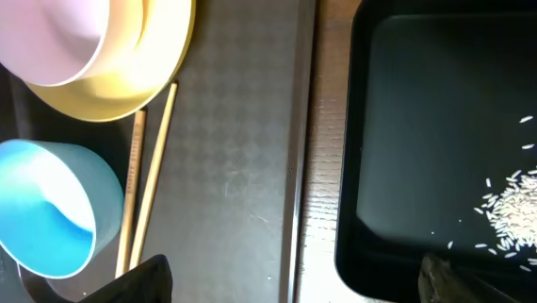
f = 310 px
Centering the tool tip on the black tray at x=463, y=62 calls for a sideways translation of 4.2 in to the right.
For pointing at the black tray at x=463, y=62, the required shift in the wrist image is up.
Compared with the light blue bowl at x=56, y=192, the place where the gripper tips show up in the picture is lower.
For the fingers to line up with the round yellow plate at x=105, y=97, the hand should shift 6.1 in to the left.
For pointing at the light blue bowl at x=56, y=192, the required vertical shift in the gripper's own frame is down.
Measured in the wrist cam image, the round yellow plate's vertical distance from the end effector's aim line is 0.8 in up.
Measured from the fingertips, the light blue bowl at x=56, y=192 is 11.9 in away.
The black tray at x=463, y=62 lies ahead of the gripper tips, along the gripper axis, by 5.0 in.
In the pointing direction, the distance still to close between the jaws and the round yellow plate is 7.2 in.
